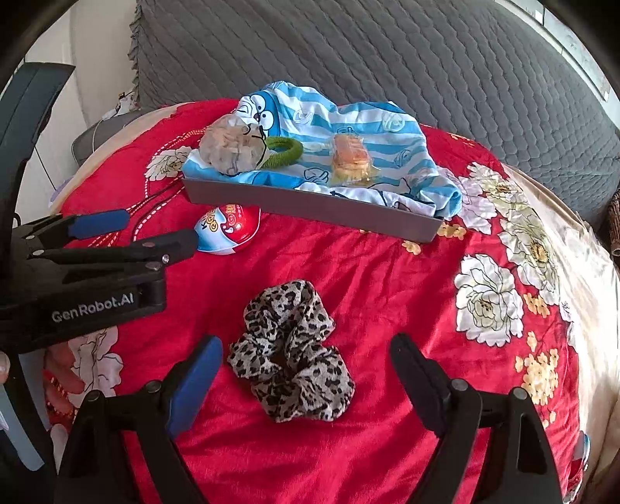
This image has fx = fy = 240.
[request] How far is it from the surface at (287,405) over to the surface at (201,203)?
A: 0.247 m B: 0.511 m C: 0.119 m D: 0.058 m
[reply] A
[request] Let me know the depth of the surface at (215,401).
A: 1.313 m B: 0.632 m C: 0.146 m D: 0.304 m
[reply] C
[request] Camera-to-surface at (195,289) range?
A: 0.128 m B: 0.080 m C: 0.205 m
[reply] C
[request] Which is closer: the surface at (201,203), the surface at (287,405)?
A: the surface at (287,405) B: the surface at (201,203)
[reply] A
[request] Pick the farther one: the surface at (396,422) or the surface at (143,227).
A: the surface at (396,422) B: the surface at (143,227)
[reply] B
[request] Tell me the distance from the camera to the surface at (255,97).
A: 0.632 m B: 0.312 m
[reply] B
